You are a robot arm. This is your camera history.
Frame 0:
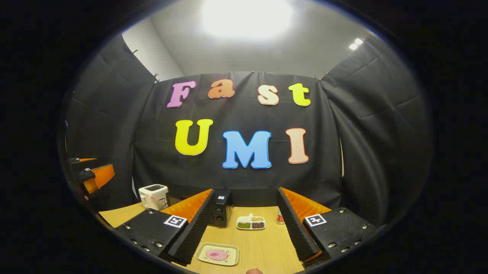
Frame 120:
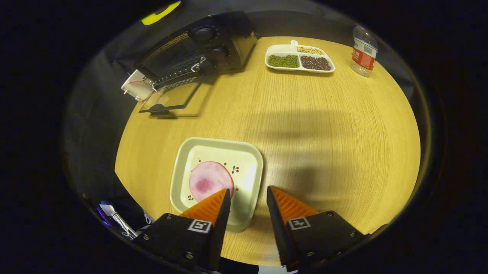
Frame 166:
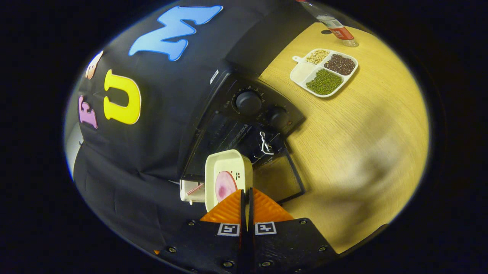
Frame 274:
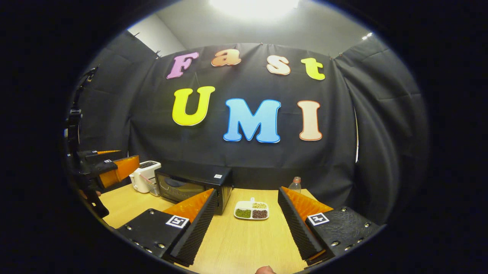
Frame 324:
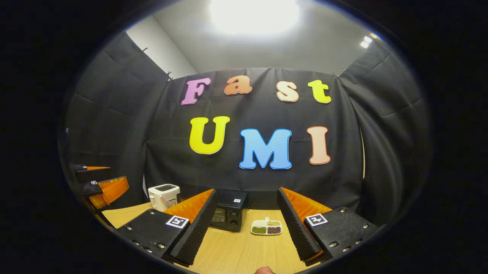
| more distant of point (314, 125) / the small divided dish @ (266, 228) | point (314, 125) |
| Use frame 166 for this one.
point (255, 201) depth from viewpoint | 11 cm |
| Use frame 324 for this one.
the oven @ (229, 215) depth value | 42 cm |
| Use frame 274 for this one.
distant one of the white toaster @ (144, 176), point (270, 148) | point (270, 148) |
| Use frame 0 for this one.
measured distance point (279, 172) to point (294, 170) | 11 cm |
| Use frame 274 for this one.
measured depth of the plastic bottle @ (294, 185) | 43 cm |
